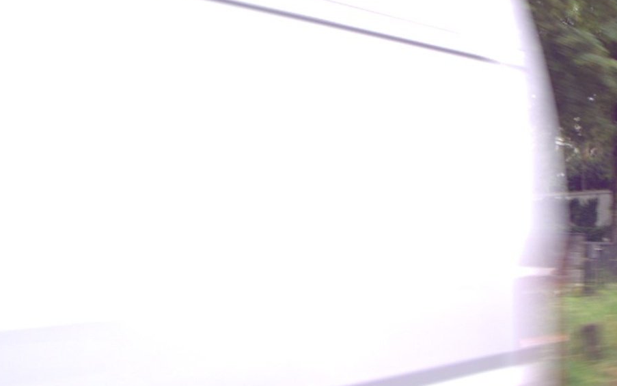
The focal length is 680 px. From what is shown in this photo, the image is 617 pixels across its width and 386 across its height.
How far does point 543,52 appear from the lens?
231cm

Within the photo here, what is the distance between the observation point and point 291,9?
1.60m

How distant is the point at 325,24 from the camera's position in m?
1.64

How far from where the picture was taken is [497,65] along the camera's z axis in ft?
6.92

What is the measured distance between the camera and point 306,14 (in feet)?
5.27
